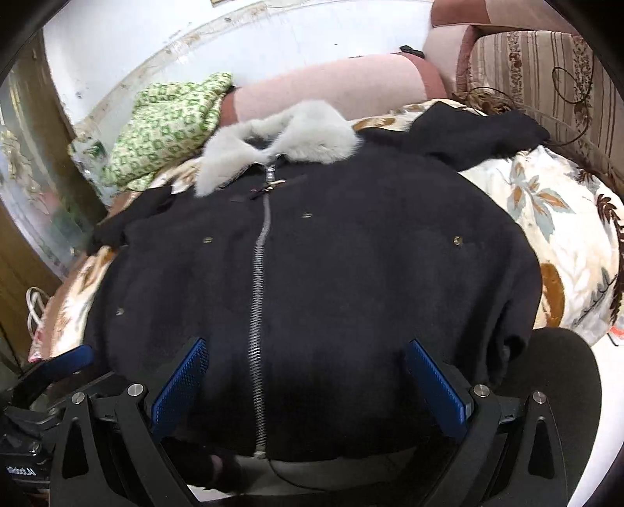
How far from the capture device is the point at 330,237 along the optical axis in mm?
207

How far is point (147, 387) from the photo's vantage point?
0.215 ft

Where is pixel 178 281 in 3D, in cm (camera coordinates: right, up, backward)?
(-13.6, -1.4, -22.6)

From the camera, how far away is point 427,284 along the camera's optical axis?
14.6cm

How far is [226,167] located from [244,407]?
0.405 meters

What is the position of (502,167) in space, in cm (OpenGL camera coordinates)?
(31.0, 16.2, -26.2)

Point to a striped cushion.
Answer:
[546,78]

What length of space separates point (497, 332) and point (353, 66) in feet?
2.755

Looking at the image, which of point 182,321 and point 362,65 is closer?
point 182,321

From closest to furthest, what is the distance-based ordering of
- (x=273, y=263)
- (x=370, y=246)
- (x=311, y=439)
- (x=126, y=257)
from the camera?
(x=311, y=439), (x=370, y=246), (x=273, y=263), (x=126, y=257)

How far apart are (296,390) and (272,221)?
198 millimetres

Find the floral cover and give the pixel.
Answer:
(562,218)

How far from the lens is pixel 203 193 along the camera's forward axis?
41.5cm

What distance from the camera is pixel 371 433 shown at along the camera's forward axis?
0.113m

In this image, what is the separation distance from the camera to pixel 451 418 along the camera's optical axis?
0.060 meters

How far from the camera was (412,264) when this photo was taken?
158 millimetres

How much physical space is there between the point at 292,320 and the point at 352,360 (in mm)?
51

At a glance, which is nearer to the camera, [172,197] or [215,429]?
[215,429]

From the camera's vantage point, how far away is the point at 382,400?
119mm
